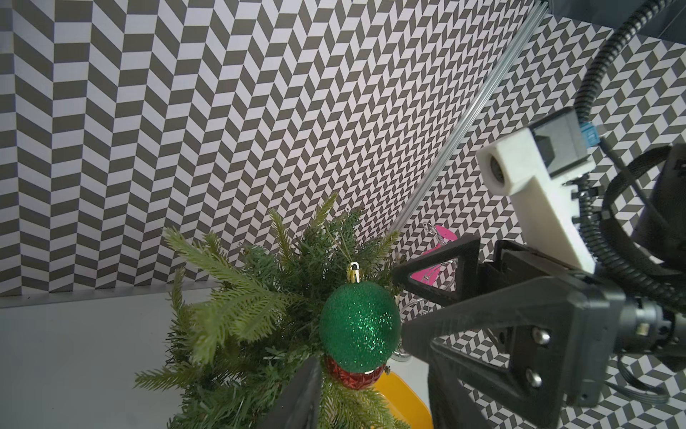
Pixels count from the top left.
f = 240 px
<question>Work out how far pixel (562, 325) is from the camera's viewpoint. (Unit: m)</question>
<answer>In this image, the depth of pixel (562, 325) is roughly 0.101m.</answer>
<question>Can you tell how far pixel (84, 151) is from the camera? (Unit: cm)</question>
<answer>Pixel (84, 151) appears at a camera distance of 31.7cm.</answer>
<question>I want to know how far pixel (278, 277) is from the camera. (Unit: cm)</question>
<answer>The distance from the camera to pixel (278, 277) is 22.4cm.</answer>
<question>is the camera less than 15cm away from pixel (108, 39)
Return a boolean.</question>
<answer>False</answer>
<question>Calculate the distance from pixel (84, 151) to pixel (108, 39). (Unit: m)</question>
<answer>The distance of pixel (84, 151) from pixel (108, 39) is about 0.138m.</answer>
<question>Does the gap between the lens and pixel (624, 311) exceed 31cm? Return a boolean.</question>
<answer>False</answer>
